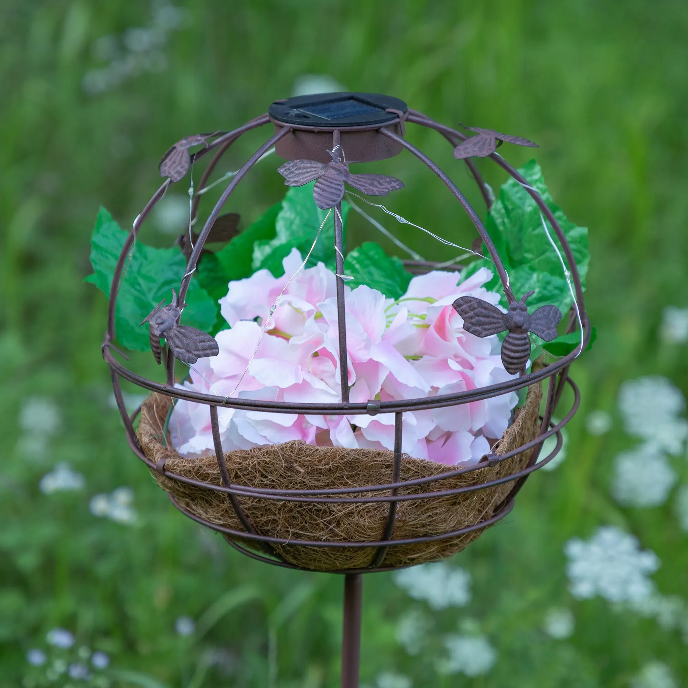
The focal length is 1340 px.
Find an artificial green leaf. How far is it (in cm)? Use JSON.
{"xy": [531, 244], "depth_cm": 79.8}
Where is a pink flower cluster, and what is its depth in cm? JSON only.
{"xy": [375, 367], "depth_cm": 70.4}
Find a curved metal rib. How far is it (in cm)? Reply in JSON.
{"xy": [394, 490], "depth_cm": 69.0}
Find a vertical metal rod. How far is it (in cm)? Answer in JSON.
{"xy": [340, 286], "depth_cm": 67.2}
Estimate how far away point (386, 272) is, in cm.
79.2
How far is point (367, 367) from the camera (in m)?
0.706
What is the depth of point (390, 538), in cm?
70.5
